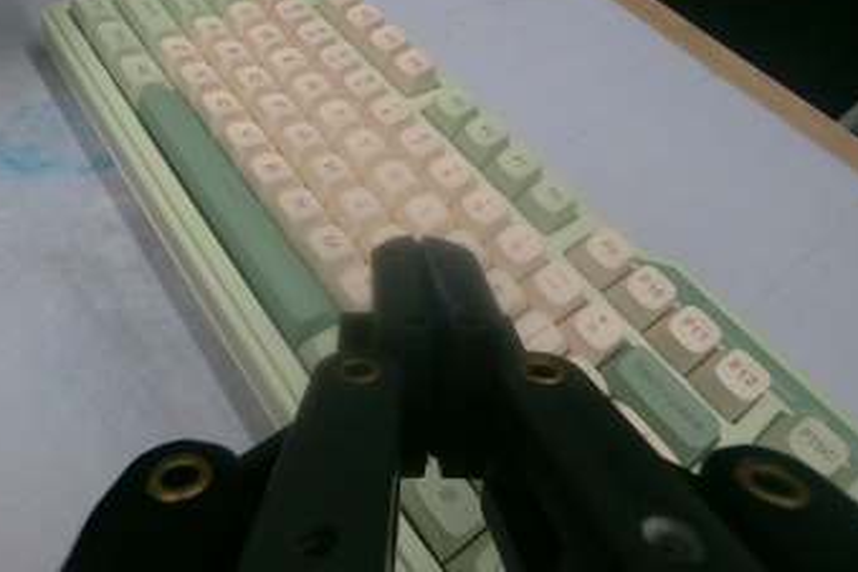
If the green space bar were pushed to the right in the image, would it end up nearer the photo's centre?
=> yes
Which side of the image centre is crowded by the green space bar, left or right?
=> left
